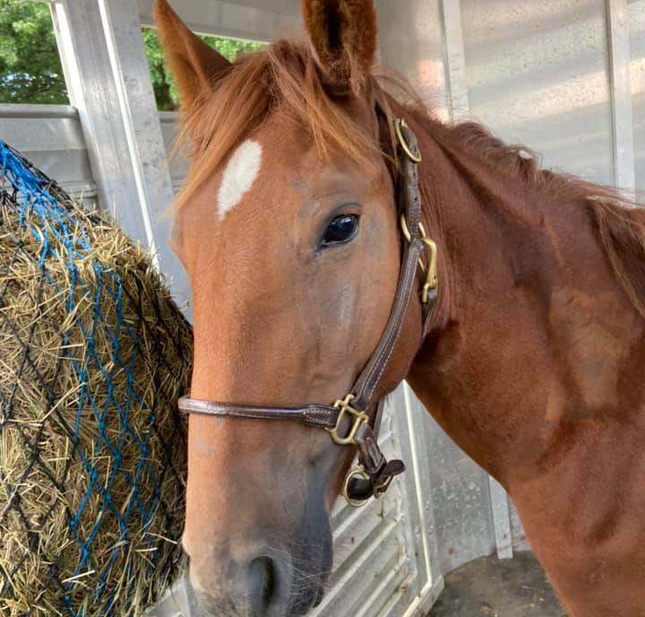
The distance between the lens and the brass buckle at x=430, y=257 is 77.3cm.
The scene depth at the surface at x=350, y=381 is 73.7cm.
The distance between the camera and the surface at x=218, y=345 comes out to 69.9cm.
The surface at x=572, y=256 is at a depth of 84.7cm.
